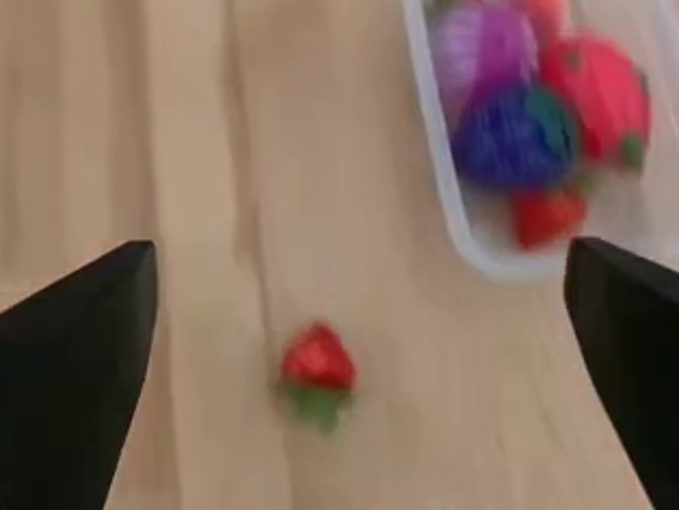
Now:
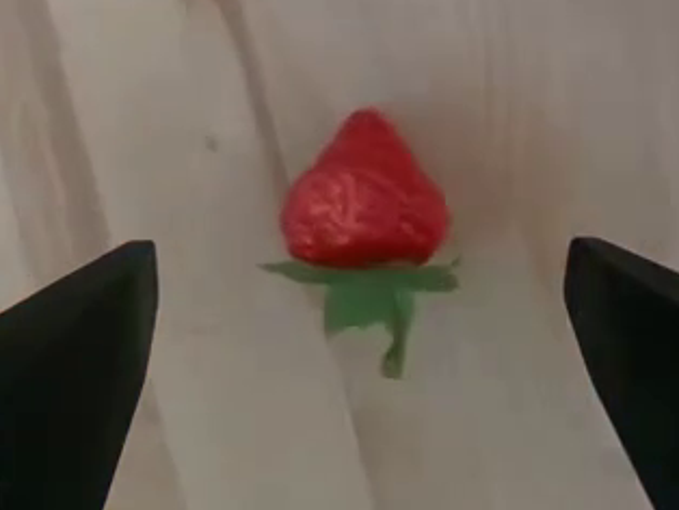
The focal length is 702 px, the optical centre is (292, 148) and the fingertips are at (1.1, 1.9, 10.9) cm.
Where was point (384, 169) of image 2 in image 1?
[333, 343]
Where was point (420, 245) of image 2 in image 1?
[347, 379]
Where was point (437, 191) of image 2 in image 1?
[351, 362]
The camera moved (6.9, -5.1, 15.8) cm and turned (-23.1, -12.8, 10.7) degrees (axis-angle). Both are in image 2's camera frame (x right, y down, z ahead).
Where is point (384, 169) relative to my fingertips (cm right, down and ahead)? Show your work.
In image 1: (333, 343)
Lens distortion: small
Without the rotation = (333, 343) rotated by (23.1, 12.8, -10.7) degrees = (503, 31)
Parallax in y = 31 - 169 = -138 px
Pixels from centre = 31 - 148 = -117 px
Depth = (focal length * move down - pixels from centre * move ahead) / parallax = (702 * (-5.1) - (-117) * 15.8) / (-138) = (-3580.2 - (-1848.6)) / (-138) = -1731.6 / (-138) = 12.5 cm
Right of the camera = (x - centre x) * depth / focal length = (384 - 292) * 12.5 / 702 = 1.6 cm
Down from the camera = (y - centre y) * depth / focal length = (169 - 148) * 12.5 / 702 = 0.4 cm
From the fingertips = (right, down, depth) - fingertips = (1.6, 0.4, 12.5) - (1.1, 1.9, 10.9) = (0.5, -1.5, 1.6) cm
Would closing now pinch that exact spot? no
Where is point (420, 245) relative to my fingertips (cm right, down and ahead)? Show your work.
In image 1: (347, 379)
Lens distortion: small
Without the rotation = (347, 379) rotated by (23.1, 12.8, -10.7) degrees = (522, 63)
Parallax in y = 63 - 245 = -182 px
Pixels from centre = 63 - 148 = -85 px
Depth = (focal length * move down - pixels from centre * move ahead) / parallax = (702 * (-5.1) - (-85) * 15.8) / (-182) = (-3580.2 - (-1343)) / (-182) = -2237.2 / (-182) = 12.3 cm
Right of the camera = (x - centre x) * depth / focal length = (420 - 292) * 12.3 / 702 = 2.2 cm
Down from the camera = (y - centre y) * depth / focal length = (245 - 148) * 12.3 / 702 = 1.7 cm
From the fingertips = (right, down, depth) - fingertips = (2.2, 1.7, 12.3) - (1.1, 1.9, 10.9) = (1.1, -0.2, 1.4) cm
Would closing now pinch that exact spot? maybe
